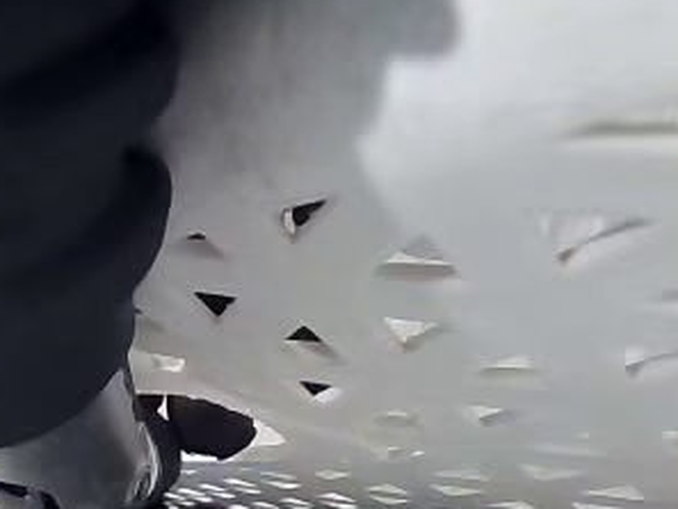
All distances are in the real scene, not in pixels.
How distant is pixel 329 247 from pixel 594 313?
0.03m

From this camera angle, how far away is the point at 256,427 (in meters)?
0.12

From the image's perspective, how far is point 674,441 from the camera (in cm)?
10.1

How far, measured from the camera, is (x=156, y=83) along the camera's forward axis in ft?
0.18

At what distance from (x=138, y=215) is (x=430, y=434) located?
6.7 cm

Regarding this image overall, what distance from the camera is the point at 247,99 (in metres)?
0.06

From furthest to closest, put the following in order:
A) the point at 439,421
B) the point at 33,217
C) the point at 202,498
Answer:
the point at 202,498 > the point at 439,421 > the point at 33,217

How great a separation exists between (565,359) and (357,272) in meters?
0.03

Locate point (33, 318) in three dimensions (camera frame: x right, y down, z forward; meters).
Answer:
(-0.029, 0.006, 0.061)

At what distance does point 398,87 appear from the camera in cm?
6.0

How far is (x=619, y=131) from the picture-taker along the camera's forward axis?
60mm

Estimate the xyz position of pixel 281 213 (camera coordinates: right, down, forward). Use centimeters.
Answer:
(-0.6, -0.4, 7.3)

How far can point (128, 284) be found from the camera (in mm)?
67

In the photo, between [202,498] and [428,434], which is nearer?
[428,434]

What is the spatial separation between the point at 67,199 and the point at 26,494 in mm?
63

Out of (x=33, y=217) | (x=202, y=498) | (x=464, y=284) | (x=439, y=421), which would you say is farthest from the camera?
(x=202, y=498)

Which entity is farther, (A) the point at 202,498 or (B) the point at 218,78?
(A) the point at 202,498

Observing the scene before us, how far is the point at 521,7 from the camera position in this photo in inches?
2.10

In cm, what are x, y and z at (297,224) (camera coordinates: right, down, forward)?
(-0.4, -0.3, 7.5)

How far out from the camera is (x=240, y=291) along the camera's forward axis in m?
0.09

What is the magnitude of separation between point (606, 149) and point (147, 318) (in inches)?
2.41
